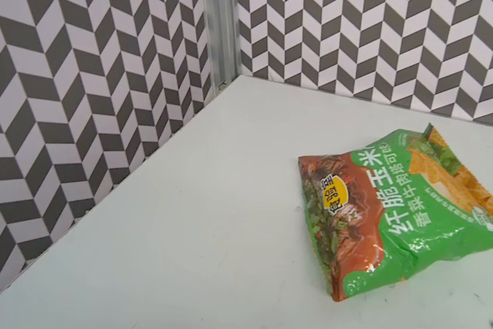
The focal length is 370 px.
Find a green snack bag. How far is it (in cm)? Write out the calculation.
Position in the image: (404, 214)
Edges: (308, 233), (477, 180)
Size in pixels = sqrt((477 - 308)^2 + (233 - 180)^2) = 177 px
Actual size: about 13.3 cm
Depth = focal length * actual size / size in pixels = 370 * 13.3 / 177 = 27.8 cm
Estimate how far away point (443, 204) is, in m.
0.26
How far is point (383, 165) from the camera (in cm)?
30.5
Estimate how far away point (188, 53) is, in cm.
50.3
